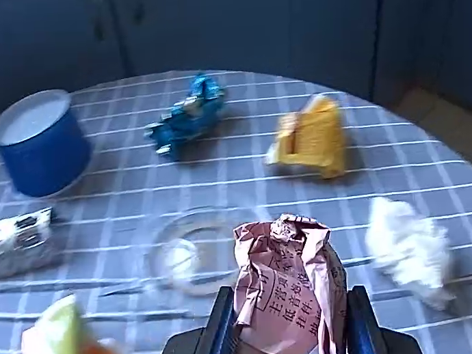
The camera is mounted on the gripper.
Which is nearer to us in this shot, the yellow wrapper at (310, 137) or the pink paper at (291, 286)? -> The pink paper
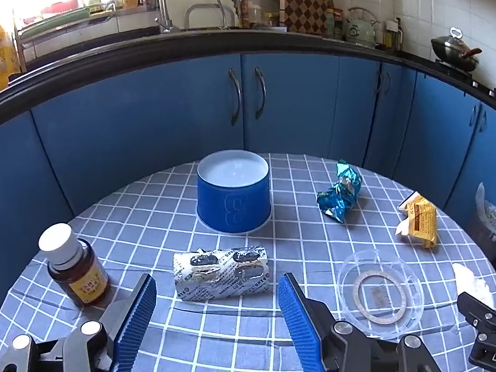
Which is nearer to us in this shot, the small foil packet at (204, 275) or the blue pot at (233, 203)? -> The small foil packet
